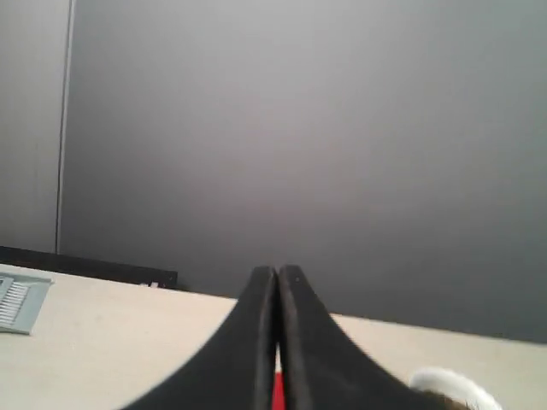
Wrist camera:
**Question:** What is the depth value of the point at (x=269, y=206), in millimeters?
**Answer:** The camera is 1016 millimeters from the point at (x=269, y=206).

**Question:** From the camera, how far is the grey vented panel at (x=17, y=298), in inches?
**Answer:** Its depth is about 25 inches.

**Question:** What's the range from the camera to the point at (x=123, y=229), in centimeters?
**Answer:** It's roughly 104 centimeters from the lens.

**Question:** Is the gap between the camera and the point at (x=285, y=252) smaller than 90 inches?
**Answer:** Yes

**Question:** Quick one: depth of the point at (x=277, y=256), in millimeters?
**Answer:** Depth: 1065 millimeters.

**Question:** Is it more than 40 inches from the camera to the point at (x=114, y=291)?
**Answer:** No

